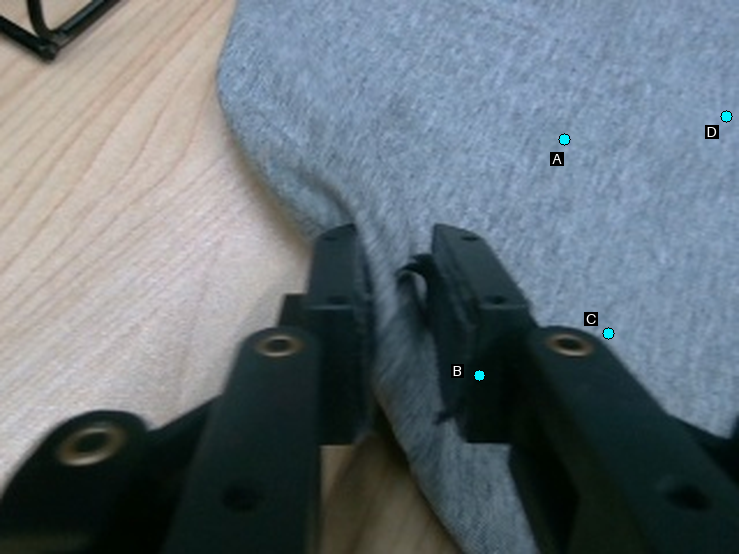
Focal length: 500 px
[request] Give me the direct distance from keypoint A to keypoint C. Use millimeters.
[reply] 49 mm
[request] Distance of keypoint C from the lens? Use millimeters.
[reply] 104 mm
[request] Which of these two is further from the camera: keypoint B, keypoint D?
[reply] keypoint D
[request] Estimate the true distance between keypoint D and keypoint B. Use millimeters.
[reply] 115 mm
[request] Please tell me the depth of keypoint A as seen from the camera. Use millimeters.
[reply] 123 mm
